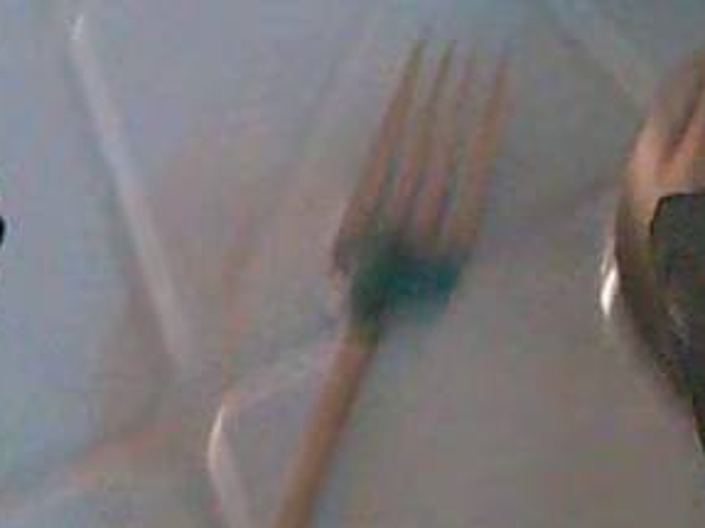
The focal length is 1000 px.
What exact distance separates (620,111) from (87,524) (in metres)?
0.123

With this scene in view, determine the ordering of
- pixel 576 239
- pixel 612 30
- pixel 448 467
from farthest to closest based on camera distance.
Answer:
pixel 612 30 > pixel 576 239 > pixel 448 467

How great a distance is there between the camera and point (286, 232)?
0.584 ft

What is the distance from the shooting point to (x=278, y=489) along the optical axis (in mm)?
148

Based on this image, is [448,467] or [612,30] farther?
[612,30]

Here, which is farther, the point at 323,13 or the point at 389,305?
the point at 323,13

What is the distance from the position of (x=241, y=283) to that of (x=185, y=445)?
0.031 m

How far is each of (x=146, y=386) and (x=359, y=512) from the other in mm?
39

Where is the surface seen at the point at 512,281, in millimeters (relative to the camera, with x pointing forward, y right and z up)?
(171, 26, -2)

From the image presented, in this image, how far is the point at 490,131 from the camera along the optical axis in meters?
0.193

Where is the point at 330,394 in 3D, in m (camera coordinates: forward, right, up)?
(0.158, -0.004, -0.020)

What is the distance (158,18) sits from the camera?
0.215 meters

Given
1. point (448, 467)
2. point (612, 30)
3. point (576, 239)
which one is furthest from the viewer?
point (612, 30)

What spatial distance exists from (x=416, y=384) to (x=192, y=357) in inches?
1.39

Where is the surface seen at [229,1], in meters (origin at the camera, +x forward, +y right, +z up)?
(0.219, -0.028, 0.059)

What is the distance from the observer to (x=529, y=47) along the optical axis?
0.209 metres

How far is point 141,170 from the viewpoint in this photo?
18.6 cm

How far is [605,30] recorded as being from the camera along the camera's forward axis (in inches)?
8.39

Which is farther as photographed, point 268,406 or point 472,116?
point 472,116

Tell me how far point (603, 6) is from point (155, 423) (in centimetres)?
13.2

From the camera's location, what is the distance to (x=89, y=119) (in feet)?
0.641

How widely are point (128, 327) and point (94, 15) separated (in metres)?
0.086

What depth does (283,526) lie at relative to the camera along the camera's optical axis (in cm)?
14.5
